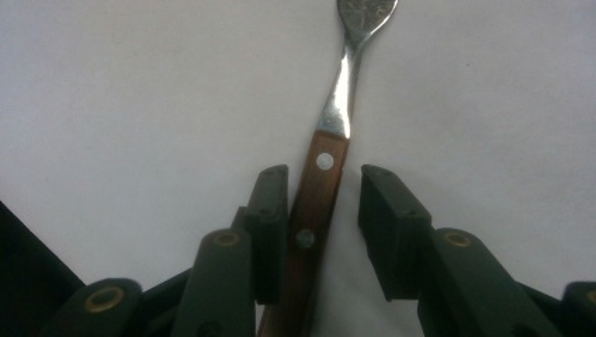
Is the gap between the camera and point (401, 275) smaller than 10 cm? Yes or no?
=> Yes.
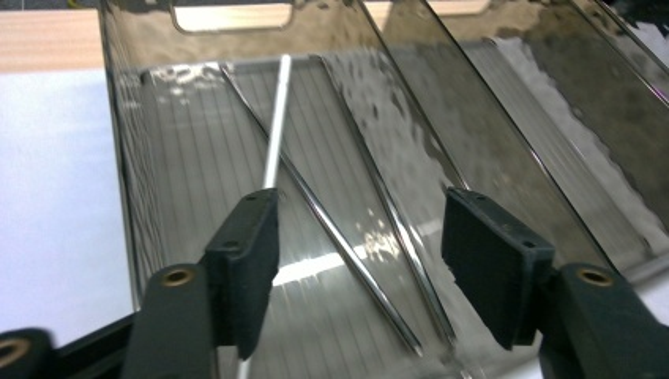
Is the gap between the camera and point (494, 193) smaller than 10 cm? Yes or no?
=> No.
